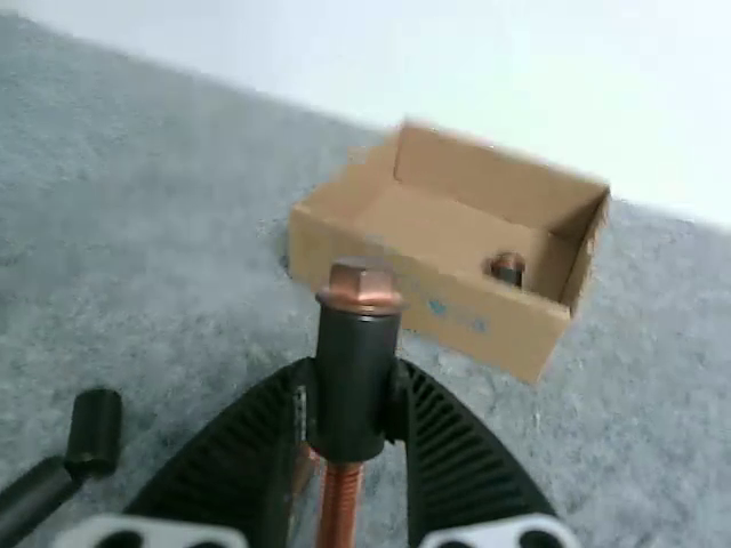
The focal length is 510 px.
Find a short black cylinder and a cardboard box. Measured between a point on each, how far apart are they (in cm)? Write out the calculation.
Short black cylinder: at (356, 345), depth: about 11.3 cm
Cardboard box: at (432, 202), depth: about 38.6 cm
Offset in the image plane: about 8.3 cm
Depth offset = 38.6 - 11.3 = 27.3 cm
Distance = sqrt(offset in the image plane^2 + depth offset^2) = sqrt(8.3^2 + 27.3^2) = 28.5 cm
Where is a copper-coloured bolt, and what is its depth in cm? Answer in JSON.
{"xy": [361, 288], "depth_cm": 11.2}
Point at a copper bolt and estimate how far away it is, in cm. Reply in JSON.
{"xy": [340, 488], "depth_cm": 12.3}
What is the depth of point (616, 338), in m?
0.30
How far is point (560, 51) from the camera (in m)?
0.39
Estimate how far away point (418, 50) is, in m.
0.43
